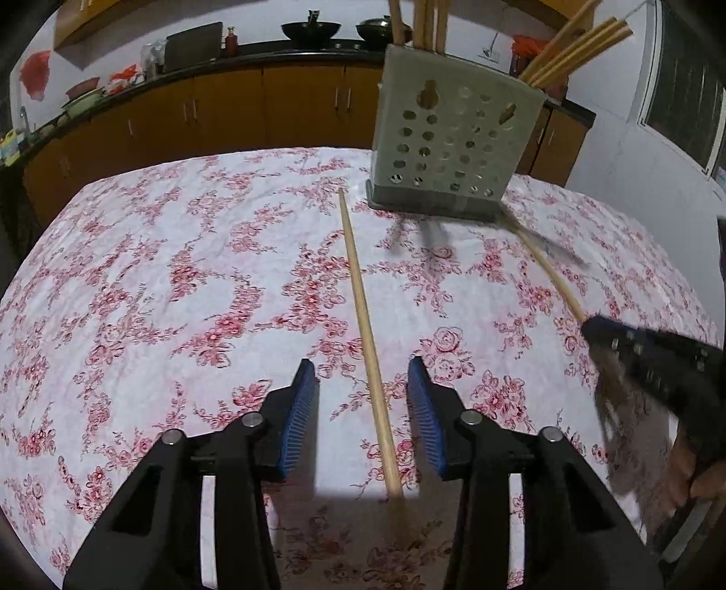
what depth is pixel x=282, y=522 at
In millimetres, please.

86 millimetres

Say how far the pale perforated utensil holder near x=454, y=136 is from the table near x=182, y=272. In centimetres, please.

22.9 centimetres

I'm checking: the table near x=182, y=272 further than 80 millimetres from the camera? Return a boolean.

true

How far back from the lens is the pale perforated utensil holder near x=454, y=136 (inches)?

7.4 inches

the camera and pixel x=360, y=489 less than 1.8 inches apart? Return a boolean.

false

